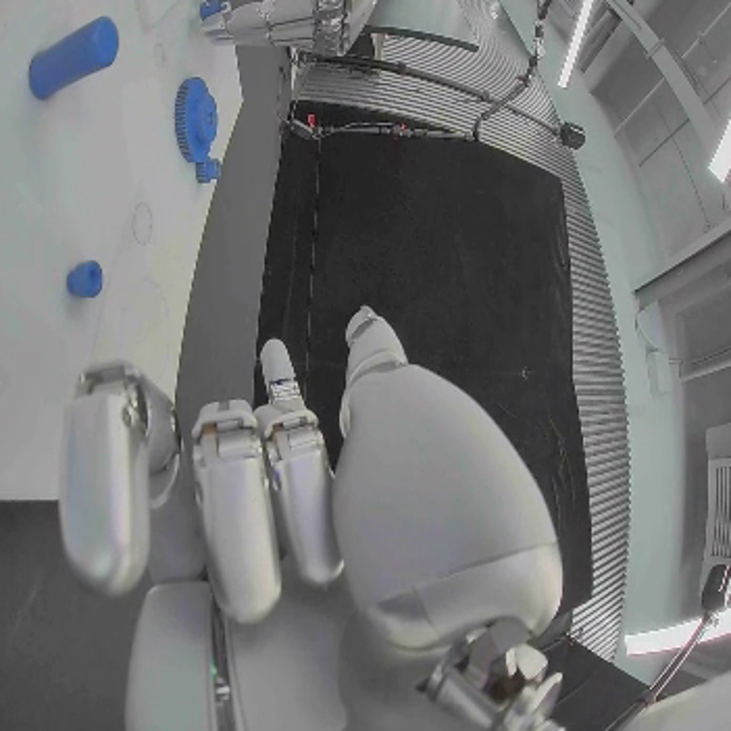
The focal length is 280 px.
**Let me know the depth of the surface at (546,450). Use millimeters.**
1029 mm

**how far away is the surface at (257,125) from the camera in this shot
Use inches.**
16.2 in

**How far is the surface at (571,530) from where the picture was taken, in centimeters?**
94.7 cm

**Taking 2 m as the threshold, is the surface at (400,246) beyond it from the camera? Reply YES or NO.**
NO

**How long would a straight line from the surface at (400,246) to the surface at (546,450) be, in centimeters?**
90.9 cm

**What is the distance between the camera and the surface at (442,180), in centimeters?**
106.3 cm

